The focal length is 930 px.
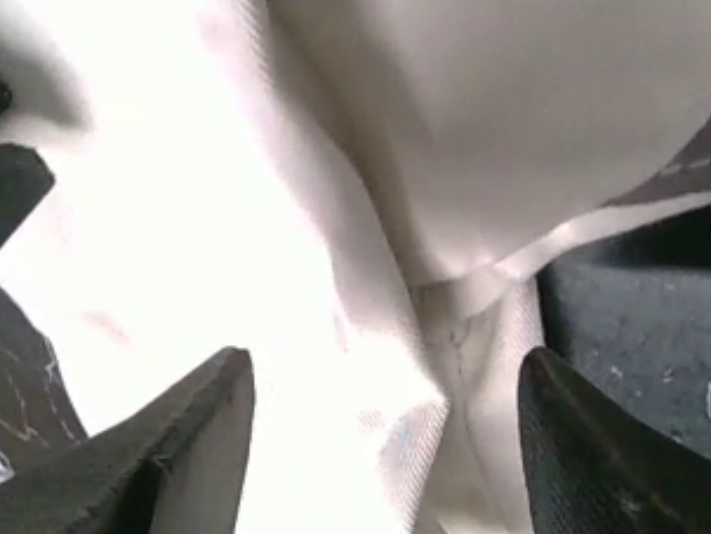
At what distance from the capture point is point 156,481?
0.091m

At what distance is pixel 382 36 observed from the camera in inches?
5.23

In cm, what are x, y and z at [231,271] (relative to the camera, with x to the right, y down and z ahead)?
(-2.4, 0.1, 18.6)

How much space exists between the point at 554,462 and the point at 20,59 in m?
0.127

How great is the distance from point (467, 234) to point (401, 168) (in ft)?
0.048

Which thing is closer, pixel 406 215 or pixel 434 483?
pixel 406 215

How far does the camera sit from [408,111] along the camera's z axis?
5.42 inches

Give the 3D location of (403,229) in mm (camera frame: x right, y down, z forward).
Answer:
(8, -6, 150)

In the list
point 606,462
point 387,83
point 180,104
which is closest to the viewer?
point 606,462

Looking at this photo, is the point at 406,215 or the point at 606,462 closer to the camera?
the point at 606,462

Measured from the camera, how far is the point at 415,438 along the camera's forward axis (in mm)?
167

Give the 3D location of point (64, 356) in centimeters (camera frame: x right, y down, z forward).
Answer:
(-7.1, 2.2, 23.1)

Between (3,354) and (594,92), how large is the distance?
218 millimetres

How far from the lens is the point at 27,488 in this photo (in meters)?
0.088

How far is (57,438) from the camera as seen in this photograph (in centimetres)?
30.3

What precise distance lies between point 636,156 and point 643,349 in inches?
2.07

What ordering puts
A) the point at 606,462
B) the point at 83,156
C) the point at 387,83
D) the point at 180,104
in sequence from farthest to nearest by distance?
the point at 83,156, the point at 180,104, the point at 387,83, the point at 606,462

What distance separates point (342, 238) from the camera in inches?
5.71

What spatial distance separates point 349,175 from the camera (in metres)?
0.144

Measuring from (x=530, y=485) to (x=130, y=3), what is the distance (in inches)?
3.87

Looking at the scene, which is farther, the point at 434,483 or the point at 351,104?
the point at 434,483

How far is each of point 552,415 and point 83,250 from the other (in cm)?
12.6

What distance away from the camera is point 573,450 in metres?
0.105
